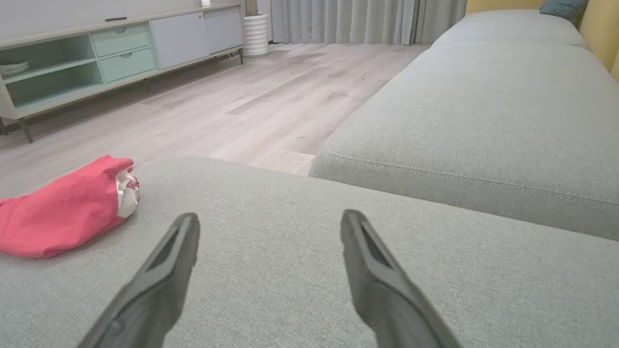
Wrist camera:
Q: Is the garment near <58, 208> out past 0.2 metres from the camera? Write 1 for yes and 0 for no.
A: 1
Q: Is the surface at <351, 232> out past 0.045 metres from the camera? Write 1 for yes and 0 for no.
A: 1
Q: Is the surface at <111, 25> out past 0.95 metres from the camera? Write 1 for yes and 0 for no.
A: 1
Q: Is the surface at <164, 200> out past 0.91 metres from the camera? Write 1 for yes and 0 for no.
A: 0
Q: Is the surface at <140, 129> out past 3.7 metres from the camera? Write 1 for yes and 0 for no.
A: 0
Q: Is the surface at <526, 155> out past 0.26 metres from the camera? Write 1 for yes and 0 for no.
A: 1
